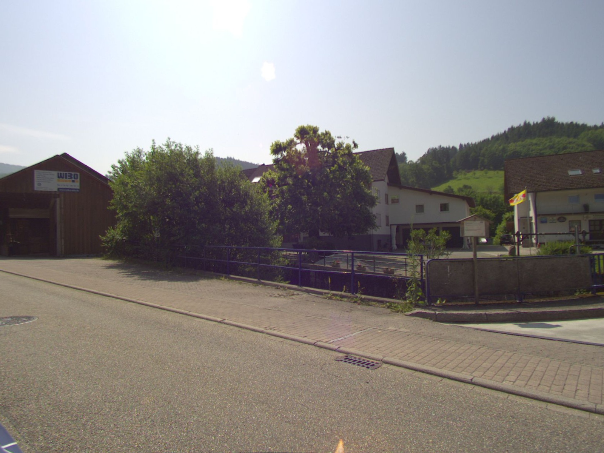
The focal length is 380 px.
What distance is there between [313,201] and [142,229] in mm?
14157

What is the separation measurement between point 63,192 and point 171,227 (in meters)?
16.6

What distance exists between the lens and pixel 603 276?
29.3ft

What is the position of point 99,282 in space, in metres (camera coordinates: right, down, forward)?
(-6.58, 1.78, 11.87)

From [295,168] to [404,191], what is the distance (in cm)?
1857

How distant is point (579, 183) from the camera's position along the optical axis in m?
43.6

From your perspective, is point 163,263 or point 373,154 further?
point 373,154

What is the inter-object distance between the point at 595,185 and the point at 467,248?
14034 mm

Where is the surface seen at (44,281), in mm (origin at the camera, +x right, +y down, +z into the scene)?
(-8594, 1773, 12052)

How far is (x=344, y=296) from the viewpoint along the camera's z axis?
74.1 ft

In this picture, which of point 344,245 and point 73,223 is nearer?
point 73,223

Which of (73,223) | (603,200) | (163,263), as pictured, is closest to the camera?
(163,263)

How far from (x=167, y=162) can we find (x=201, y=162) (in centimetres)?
164

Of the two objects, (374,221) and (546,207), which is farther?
(546,207)

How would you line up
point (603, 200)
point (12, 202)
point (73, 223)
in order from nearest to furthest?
point (73, 223), point (12, 202), point (603, 200)

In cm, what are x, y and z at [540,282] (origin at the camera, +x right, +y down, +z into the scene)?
(496, 113, 820)

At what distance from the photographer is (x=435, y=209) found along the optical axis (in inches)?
1917

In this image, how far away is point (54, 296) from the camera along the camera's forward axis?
29.7 feet

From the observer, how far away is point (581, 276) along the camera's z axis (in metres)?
8.67

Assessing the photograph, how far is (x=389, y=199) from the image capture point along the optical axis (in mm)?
51193

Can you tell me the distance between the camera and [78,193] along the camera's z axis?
2888 cm

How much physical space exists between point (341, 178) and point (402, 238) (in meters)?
26.2

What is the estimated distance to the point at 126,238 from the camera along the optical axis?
78.2ft
